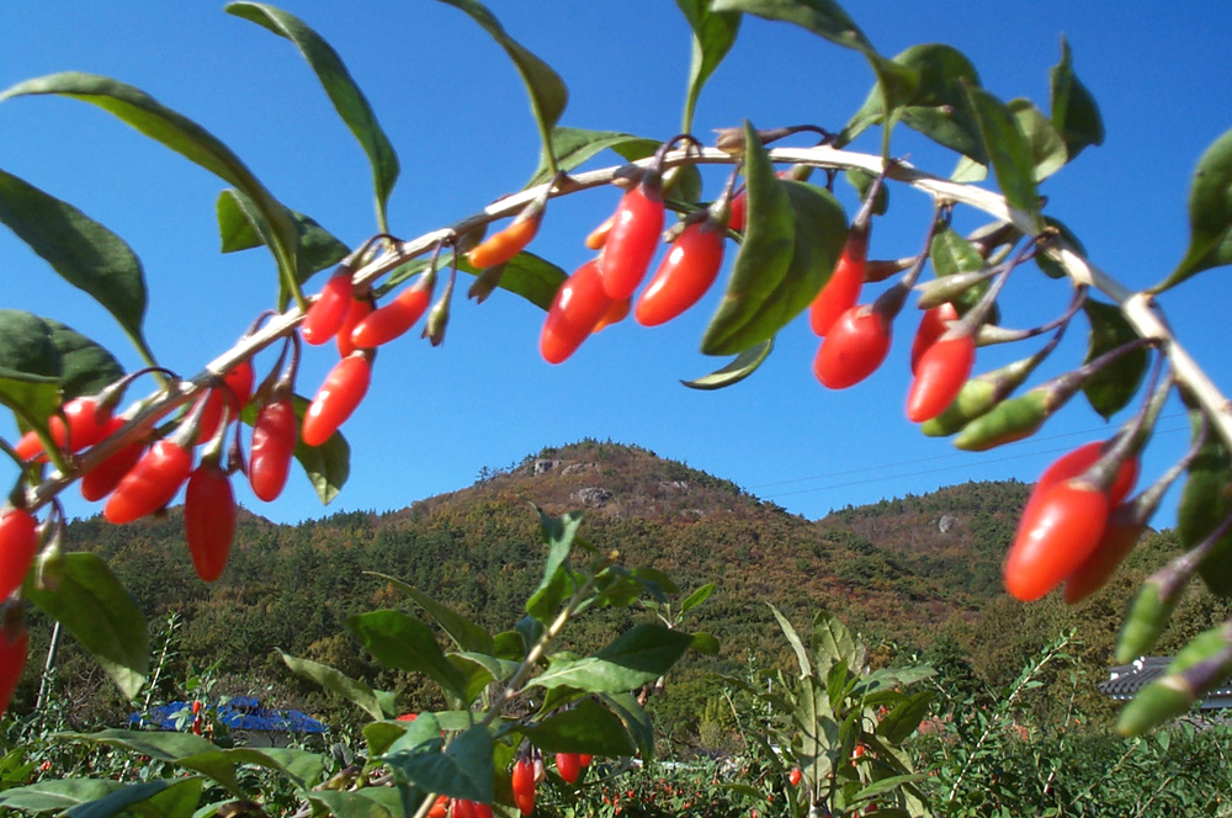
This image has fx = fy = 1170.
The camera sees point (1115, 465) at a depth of 150 millimetres.
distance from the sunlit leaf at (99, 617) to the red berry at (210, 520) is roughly 34 millimetres
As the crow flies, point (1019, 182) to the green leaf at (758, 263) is 41 millimetres.
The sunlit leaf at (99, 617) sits 225 millimetres from the camera.
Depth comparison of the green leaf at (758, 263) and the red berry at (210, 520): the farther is the red berry.
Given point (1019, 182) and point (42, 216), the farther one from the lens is point (42, 216).
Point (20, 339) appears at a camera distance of 218 millimetres.
